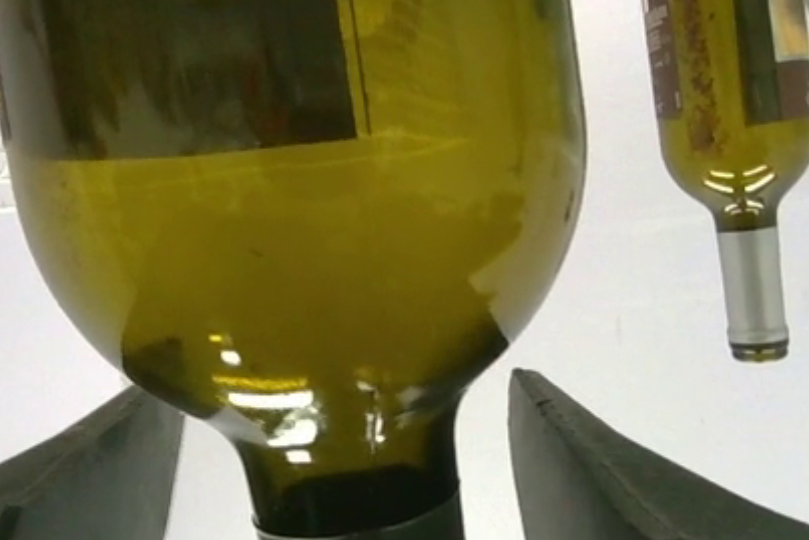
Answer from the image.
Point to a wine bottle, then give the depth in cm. x=292, y=177, 8.5 cm
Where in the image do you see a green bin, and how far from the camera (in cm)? This image doesn't seem to have a green bin in it.
